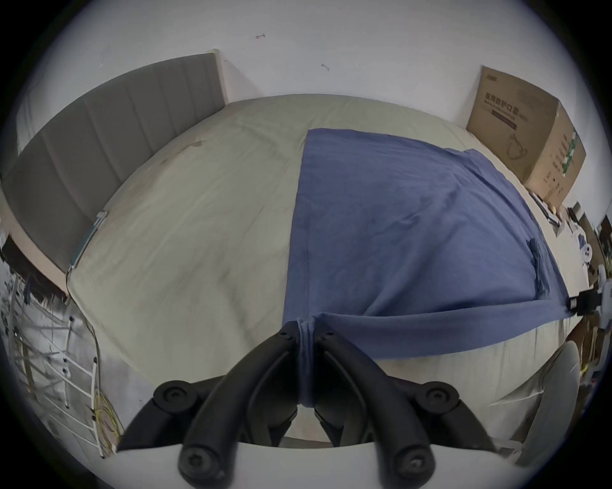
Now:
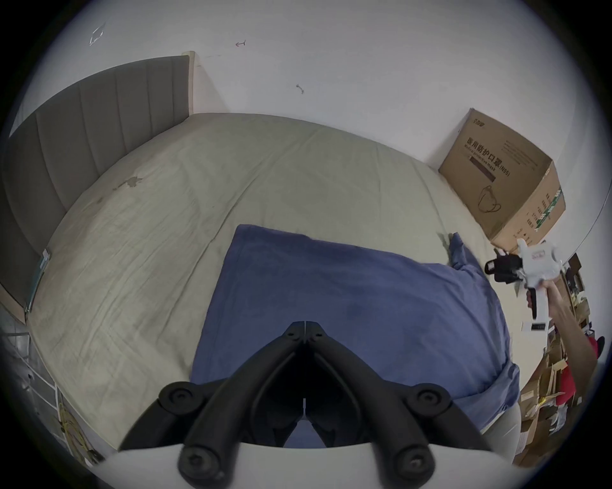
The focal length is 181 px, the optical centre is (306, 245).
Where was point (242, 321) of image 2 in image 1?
[338, 196]
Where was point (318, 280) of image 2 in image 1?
[390, 175]
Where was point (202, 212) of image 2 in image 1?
[278, 145]
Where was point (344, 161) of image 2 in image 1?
[381, 117]
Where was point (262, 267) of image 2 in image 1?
[343, 167]
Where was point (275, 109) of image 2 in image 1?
[306, 88]
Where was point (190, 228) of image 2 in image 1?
[271, 153]
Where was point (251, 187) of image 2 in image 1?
[314, 130]
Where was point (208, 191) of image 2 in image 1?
[277, 135]
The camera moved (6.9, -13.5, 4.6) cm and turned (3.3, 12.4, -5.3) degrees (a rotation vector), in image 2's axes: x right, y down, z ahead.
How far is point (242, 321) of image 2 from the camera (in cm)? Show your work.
In image 1: (338, 196)
Lens distortion: too large to triangulate
Depth: about 18.7 cm
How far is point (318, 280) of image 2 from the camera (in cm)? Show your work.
In image 1: (390, 175)
Lens distortion: too large to triangulate
Depth: about 24.1 cm
